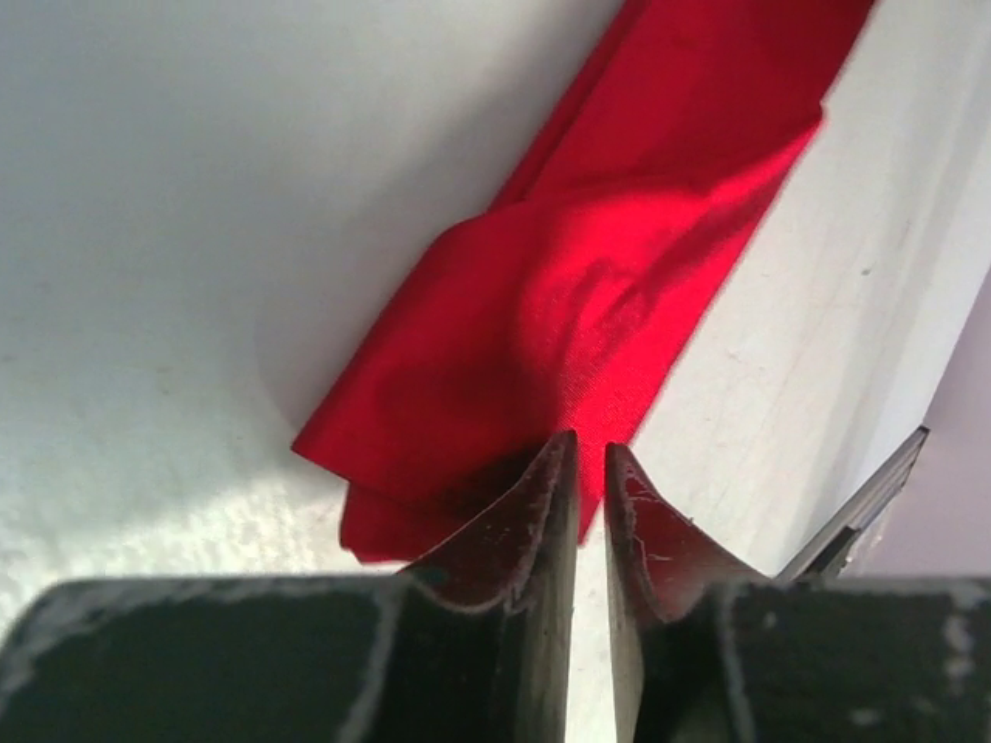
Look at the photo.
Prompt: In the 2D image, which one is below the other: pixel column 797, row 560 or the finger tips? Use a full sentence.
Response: Pixel column 797, row 560 appears below the finger tips in the 2D image.

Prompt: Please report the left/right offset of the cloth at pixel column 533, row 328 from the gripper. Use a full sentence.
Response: The arm's lateral step to align the jaws with the cloth is 1.1 cm left.

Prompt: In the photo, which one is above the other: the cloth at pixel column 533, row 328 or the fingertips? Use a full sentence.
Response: In the photo, the cloth at pixel column 533, row 328 is above the fingertips.

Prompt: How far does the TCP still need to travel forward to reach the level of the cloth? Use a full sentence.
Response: The gripper's remaining advance to be level with the cloth is 1.7 cm.

